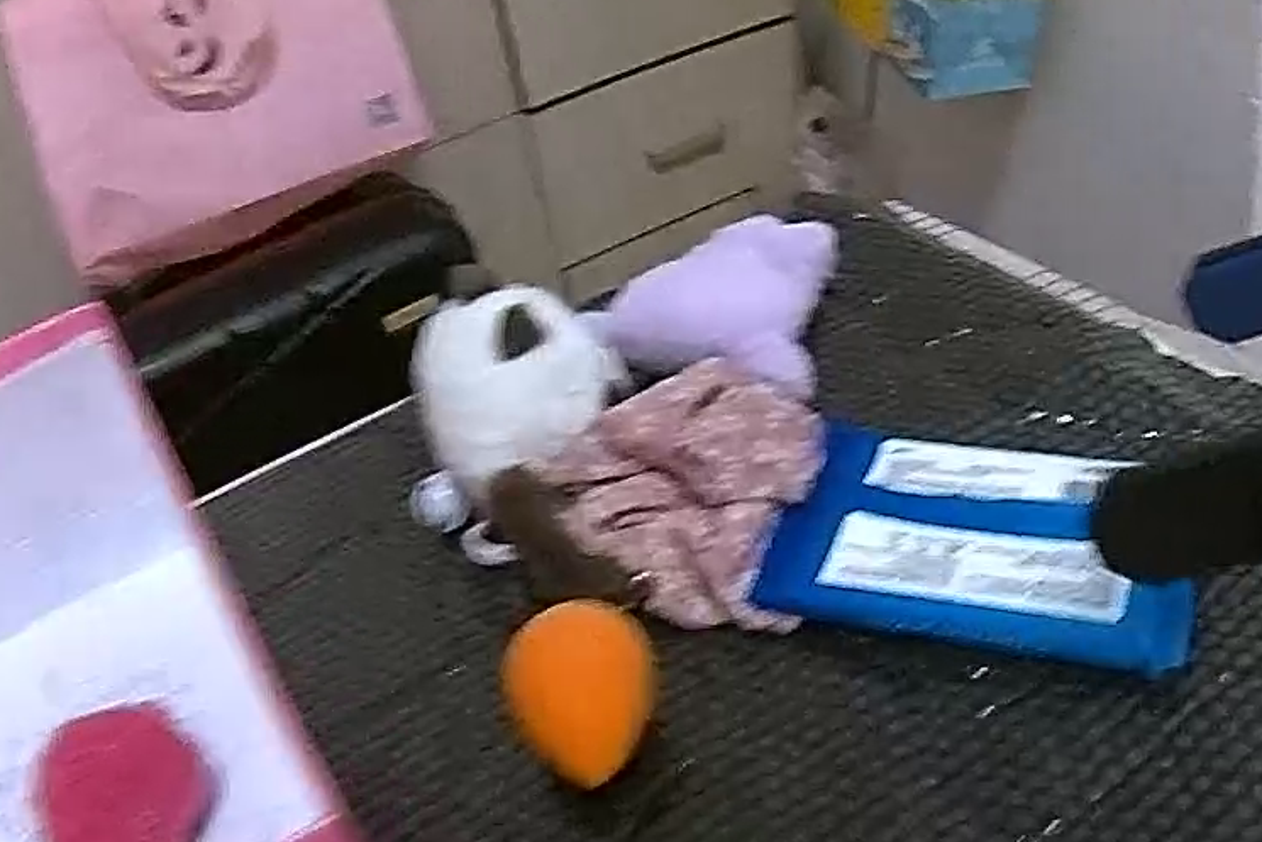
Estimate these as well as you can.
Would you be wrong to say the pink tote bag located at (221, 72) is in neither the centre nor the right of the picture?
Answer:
no
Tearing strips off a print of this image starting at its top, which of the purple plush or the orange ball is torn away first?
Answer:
the purple plush
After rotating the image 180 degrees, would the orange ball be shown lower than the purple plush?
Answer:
no
